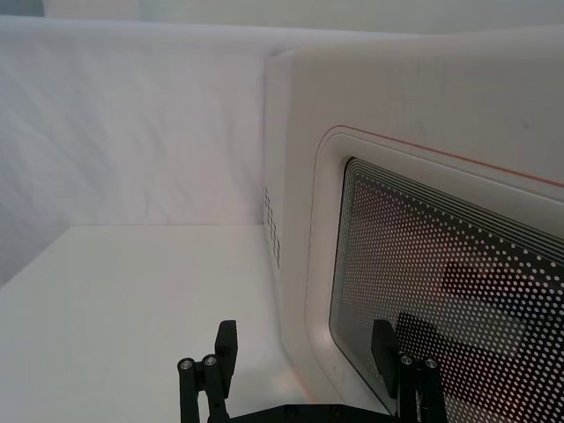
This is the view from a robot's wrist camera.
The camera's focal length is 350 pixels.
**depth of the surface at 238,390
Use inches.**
10.3 inches

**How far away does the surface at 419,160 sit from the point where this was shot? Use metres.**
0.128 metres

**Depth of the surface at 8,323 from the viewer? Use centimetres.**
32.2 centimetres

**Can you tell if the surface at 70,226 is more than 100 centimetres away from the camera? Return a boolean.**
false

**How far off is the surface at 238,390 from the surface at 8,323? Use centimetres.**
23.2 centimetres

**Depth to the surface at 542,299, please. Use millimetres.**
105 millimetres

